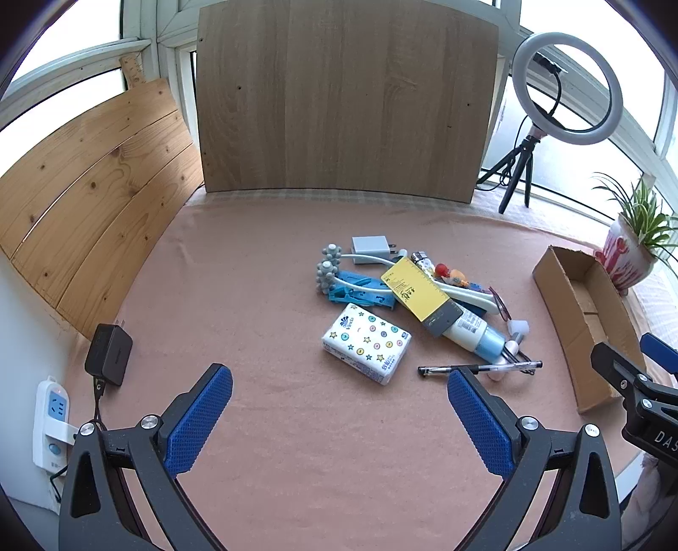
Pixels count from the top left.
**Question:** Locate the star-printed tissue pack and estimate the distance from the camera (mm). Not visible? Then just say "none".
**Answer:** (366, 343), 241 mm

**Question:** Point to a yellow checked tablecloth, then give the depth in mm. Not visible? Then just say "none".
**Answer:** none

